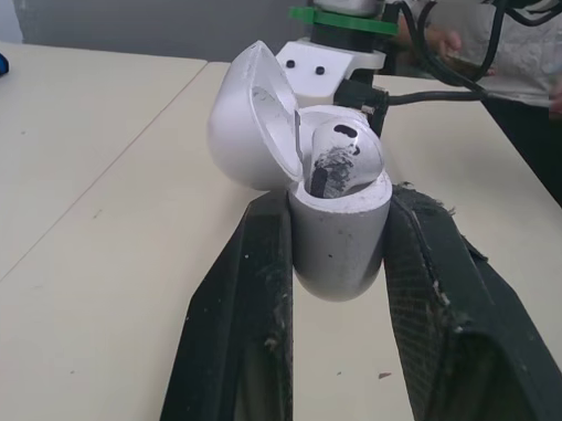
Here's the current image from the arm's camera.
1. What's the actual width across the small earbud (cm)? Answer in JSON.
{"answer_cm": 1.4}
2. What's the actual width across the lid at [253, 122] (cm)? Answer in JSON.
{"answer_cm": 1.8}
